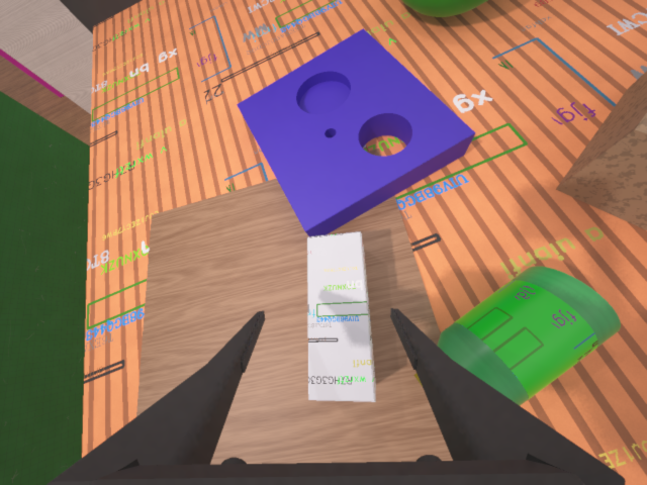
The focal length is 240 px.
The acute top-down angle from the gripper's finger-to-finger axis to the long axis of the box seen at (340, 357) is 89 deg.
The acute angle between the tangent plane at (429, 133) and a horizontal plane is 0 deg.
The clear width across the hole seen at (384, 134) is 4.5 cm.
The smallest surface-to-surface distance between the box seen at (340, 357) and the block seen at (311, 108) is 1.1 cm.
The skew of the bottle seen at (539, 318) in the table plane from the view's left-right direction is 34 deg.
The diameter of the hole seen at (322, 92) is 5.5 cm.
